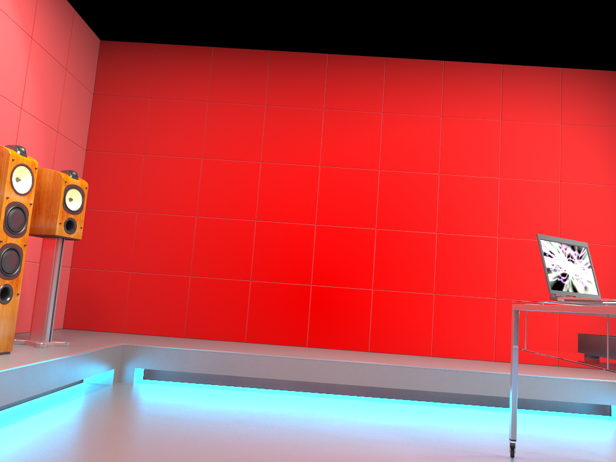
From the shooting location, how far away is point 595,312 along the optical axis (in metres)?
1.73

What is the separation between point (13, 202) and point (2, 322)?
1.95ft

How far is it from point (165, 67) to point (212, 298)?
2.04 m

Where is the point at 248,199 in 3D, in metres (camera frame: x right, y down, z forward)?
(-0.50, -0.26, 4.46)

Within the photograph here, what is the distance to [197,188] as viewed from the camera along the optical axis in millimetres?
4485

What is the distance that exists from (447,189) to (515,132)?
0.76 metres

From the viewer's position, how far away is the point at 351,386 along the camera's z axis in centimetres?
367

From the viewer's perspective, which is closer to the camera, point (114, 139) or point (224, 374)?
point (224, 374)

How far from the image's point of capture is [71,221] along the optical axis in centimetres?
322

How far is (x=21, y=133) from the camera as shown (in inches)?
141

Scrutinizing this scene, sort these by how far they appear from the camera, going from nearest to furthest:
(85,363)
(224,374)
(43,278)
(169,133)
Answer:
(85,363) → (43,278) → (224,374) → (169,133)

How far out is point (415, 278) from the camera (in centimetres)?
435

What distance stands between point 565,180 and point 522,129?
21.6 inches

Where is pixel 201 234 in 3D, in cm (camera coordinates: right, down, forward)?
(-88, 3, 443)

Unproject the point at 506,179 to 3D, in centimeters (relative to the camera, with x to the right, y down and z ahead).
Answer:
(165, -43, 444)

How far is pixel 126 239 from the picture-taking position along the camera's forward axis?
444 cm

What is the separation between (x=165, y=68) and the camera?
463cm

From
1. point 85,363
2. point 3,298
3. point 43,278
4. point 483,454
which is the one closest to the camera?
point 483,454

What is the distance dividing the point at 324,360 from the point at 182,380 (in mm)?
1015

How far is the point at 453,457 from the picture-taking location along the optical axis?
2.30 meters

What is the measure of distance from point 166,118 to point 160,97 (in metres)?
0.19

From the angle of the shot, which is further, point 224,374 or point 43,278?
point 224,374

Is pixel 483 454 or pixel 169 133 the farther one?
pixel 169 133
